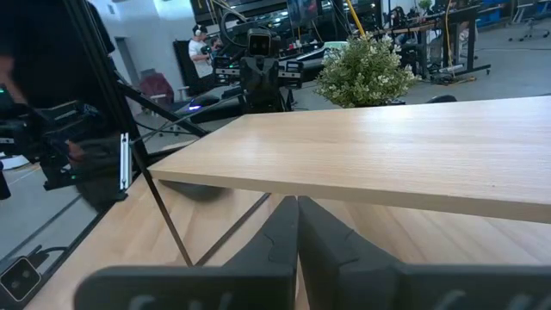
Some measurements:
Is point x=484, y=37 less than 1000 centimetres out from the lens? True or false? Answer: True.
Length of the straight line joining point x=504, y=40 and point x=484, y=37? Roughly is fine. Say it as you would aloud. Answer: Thirty-two centimetres.
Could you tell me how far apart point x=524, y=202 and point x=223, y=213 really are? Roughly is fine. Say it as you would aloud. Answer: Forty centimetres.
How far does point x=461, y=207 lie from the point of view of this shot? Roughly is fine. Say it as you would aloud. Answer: Sixteen centimetres.
